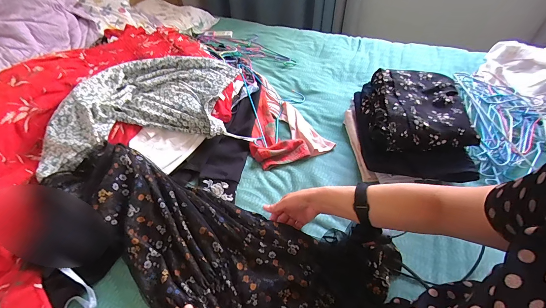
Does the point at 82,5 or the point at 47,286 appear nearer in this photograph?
the point at 47,286

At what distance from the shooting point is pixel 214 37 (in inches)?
45.53

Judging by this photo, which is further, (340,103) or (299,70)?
(299,70)

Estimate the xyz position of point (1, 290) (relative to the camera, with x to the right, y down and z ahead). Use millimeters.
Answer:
(-479, 242, 457)

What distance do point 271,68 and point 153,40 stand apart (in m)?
0.451

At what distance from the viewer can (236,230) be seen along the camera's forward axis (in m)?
0.536

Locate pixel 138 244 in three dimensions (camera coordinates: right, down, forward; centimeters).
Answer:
(-27.2, 18.2, 52.2)

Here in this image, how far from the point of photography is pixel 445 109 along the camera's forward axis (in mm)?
647

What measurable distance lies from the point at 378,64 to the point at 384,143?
590 millimetres

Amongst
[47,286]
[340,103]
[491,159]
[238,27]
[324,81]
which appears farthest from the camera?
[238,27]

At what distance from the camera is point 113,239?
20.94 inches

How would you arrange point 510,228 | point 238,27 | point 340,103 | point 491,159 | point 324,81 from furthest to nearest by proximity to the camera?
1. point 238,27
2. point 324,81
3. point 340,103
4. point 491,159
5. point 510,228

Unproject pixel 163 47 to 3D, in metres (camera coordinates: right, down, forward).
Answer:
(-0.396, -0.385, 0.936)

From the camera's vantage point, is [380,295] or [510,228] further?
[380,295]

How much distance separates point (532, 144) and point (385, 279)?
0.619m

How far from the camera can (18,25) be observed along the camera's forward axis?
30.66 inches

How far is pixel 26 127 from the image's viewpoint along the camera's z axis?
2.235ft

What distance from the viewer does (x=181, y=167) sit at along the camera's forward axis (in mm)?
683

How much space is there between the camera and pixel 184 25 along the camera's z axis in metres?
1.184

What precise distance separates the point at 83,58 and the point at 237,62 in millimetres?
502

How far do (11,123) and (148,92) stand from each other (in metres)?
0.332

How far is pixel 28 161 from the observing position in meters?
0.665

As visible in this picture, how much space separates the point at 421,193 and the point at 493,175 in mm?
393
